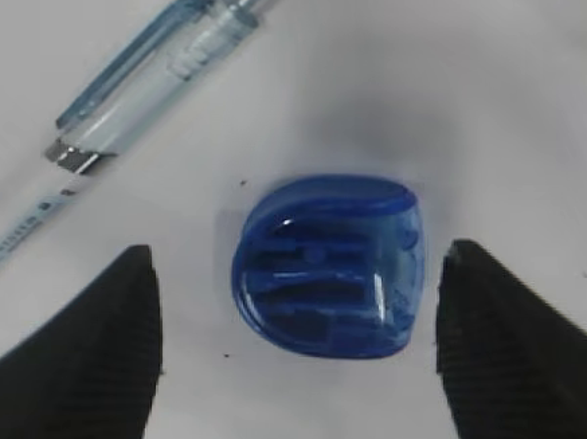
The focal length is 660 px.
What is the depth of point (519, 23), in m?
0.14
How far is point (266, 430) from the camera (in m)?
0.17
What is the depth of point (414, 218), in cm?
14.0
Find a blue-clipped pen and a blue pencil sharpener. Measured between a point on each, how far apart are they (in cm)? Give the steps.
Blue-clipped pen: pixel (98, 136), depth ≈ 14.2 cm
Blue pencil sharpener: pixel (328, 267), depth ≈ 13.8 cm
Gap in the image plane ≈ 5.6 cm
Depth gap = 14.2 − 13.8 = 0.4 cm
Straight-line distance = √(gap in the image plane² + depth gap²) = √(5.6² + 0.4²) = 5.6 cm
